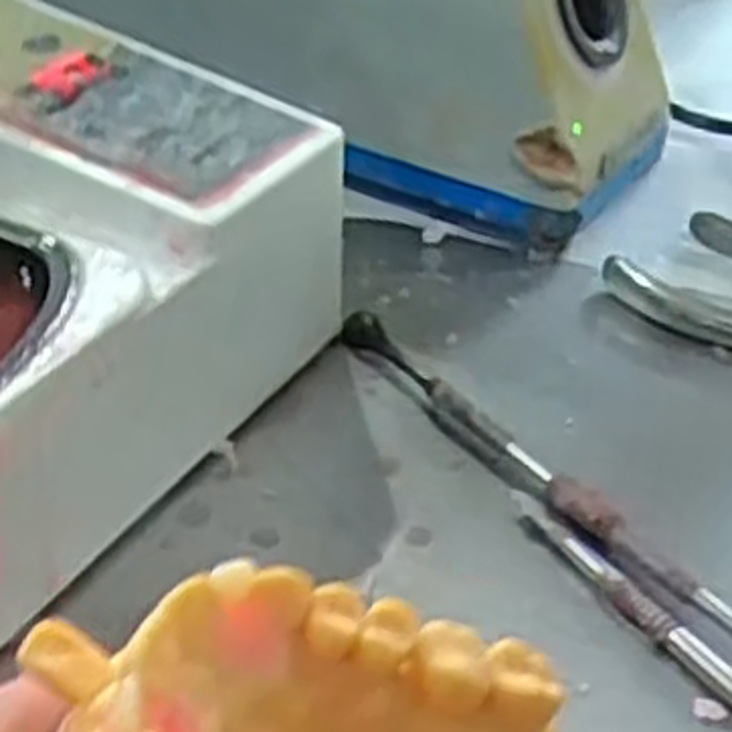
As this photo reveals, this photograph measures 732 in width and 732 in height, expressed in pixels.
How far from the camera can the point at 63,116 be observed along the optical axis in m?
0.309

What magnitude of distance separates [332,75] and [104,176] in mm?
140

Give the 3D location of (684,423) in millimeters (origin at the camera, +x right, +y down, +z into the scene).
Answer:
(81, 15, 335)

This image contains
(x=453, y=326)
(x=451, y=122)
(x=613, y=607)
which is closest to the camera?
(x=613, y=607)

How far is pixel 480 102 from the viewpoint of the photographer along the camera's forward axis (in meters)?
0.395

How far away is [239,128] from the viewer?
1.030ft

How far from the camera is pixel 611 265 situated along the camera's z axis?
382 mm

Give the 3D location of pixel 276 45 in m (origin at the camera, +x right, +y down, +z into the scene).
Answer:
(-0.027, -0.097, 0.415)

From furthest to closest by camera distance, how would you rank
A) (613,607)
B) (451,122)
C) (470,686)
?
(451,122) > (613,607) > (470,686)

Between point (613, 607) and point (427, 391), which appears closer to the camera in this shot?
point (613, 607)

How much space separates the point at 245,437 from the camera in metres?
0.314

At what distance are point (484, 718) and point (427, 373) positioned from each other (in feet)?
0.613

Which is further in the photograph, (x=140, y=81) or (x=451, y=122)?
(x=451, y=122)

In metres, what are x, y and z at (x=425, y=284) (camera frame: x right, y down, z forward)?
(0.017, -0.023, 0.383)

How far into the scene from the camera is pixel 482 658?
16.0 centimetres

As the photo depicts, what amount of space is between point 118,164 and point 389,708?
0.171m

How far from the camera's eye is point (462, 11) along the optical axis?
0.389 m

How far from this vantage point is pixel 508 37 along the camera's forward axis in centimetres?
38.4

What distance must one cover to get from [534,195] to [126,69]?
0.124 m

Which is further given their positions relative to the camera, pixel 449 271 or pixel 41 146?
pixel 449 271

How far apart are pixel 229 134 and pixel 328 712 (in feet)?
0.604

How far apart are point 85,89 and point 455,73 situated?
124 mm

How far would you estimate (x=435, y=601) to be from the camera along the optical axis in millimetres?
278
